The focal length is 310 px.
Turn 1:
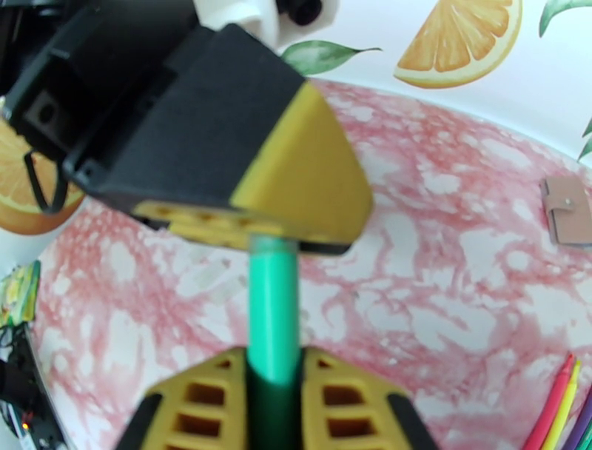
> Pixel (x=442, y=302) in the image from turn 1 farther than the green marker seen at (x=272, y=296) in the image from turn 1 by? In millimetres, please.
158 millimeters.
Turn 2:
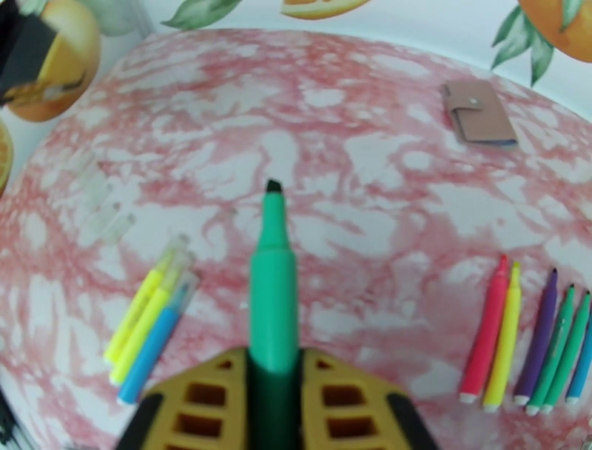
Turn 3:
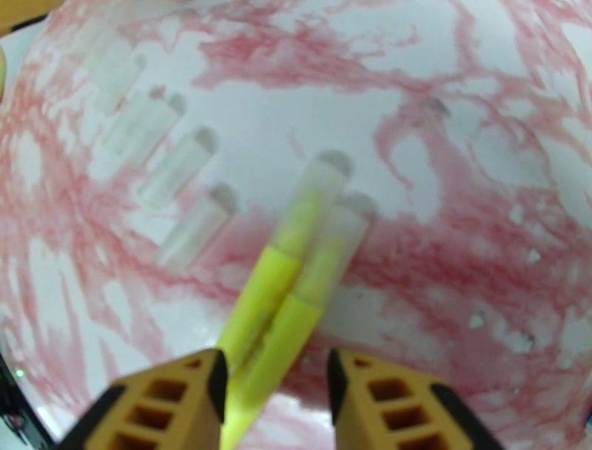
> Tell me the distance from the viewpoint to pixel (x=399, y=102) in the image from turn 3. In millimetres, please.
115 millimeters.
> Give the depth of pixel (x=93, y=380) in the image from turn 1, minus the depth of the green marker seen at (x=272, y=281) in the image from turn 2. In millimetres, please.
177 millimeters.
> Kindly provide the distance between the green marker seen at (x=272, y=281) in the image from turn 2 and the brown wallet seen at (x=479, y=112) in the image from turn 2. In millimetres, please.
319 millimeters.
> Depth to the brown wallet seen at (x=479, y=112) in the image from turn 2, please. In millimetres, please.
272 millimeters.
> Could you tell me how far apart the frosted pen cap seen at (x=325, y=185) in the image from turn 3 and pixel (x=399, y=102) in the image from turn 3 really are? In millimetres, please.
48 millimeters.
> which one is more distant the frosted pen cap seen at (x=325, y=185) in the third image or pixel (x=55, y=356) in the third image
Pixel (x=55, y=356) in the third image.
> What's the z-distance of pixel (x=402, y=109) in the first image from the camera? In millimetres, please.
442 millimeters.
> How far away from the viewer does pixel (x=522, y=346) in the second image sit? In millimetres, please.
166 millimeters.
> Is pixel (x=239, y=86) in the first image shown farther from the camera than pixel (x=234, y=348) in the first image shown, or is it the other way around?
Pixel (x=234, y=348) in the first image shown.
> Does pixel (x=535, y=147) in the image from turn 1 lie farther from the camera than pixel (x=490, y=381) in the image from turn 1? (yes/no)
Yes.
